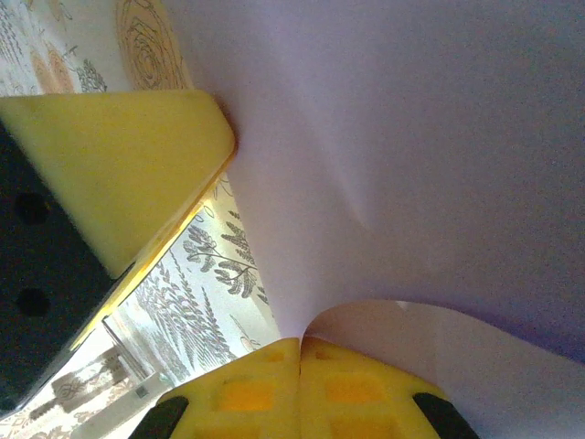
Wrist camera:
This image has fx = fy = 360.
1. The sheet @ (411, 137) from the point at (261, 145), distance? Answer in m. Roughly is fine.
Approx. 0.04 m.
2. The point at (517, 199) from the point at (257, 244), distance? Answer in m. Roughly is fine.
Approx. 0.07 m.
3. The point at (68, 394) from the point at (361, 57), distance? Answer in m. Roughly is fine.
Approx. 0.76 m.
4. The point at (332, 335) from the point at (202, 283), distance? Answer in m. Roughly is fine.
Approx. 0.08 m.
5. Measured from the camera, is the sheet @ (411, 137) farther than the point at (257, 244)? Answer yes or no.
No.
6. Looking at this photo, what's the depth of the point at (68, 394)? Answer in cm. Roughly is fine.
Approx. 61 cm.
